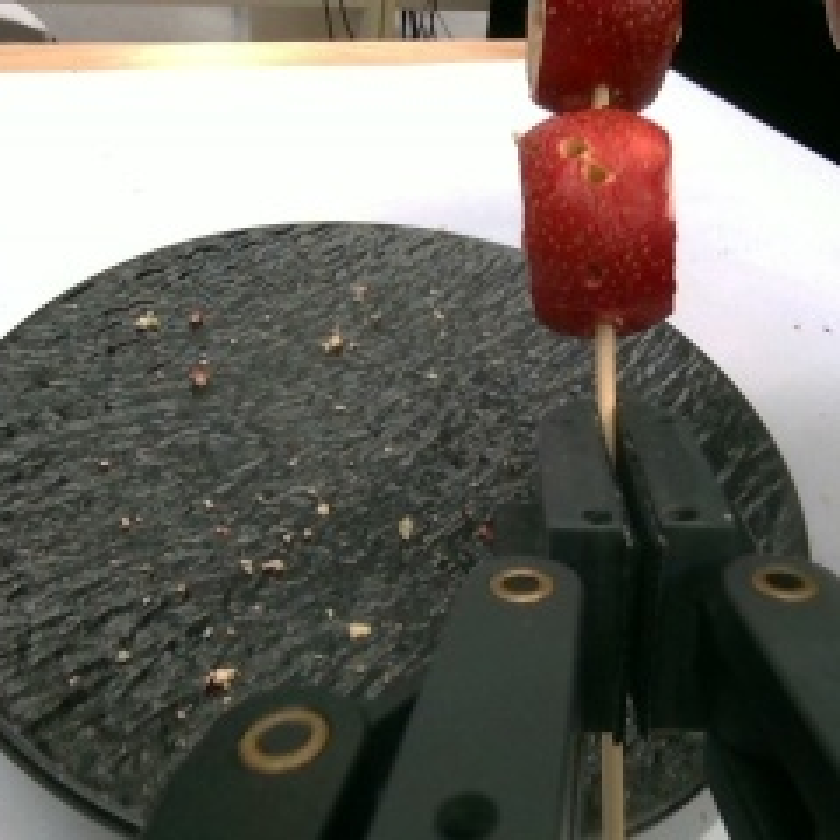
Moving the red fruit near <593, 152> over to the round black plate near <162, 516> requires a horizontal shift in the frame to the left.
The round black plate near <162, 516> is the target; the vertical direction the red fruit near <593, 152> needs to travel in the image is down.
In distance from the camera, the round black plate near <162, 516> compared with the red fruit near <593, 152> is farther.
